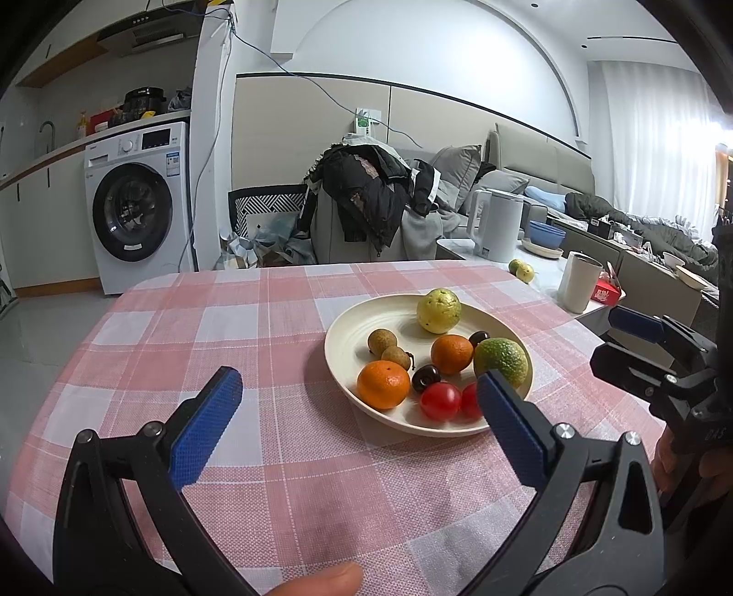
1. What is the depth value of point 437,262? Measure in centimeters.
60.0
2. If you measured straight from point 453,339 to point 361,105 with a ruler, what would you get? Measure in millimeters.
2355
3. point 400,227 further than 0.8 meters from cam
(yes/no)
Yes.
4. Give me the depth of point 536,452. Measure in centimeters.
5.8
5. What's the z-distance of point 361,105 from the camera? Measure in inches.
79.4
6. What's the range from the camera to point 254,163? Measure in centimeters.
193.8
